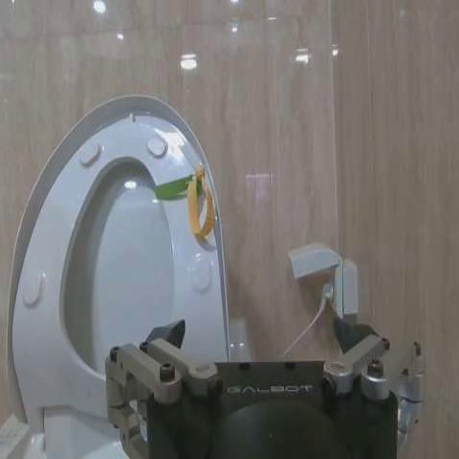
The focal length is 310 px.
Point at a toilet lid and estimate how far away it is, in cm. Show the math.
Position in the image: (110, 265)
Opposite edges: (12, 264), (222, 254)
Span in the image = sqrt((222 - 12)^2 + (264 - 254)^2) = 210 px
Actual span ≈ 36.2 cm
Distance from the camera = focal length * actual span / span in the image = 310 * 36.2 / 210 = 53.4 cm
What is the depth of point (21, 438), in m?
0.56
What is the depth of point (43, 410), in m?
0.54
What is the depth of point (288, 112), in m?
0.84
